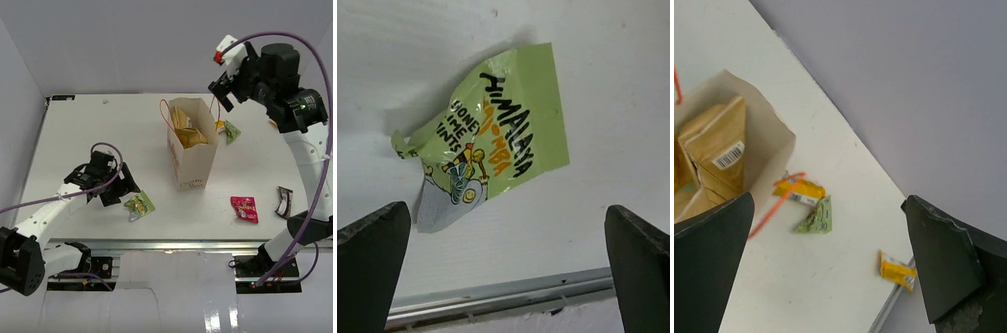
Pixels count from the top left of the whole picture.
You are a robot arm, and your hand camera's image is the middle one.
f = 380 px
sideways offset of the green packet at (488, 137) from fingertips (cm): left by 1.2
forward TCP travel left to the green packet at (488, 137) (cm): 6.2
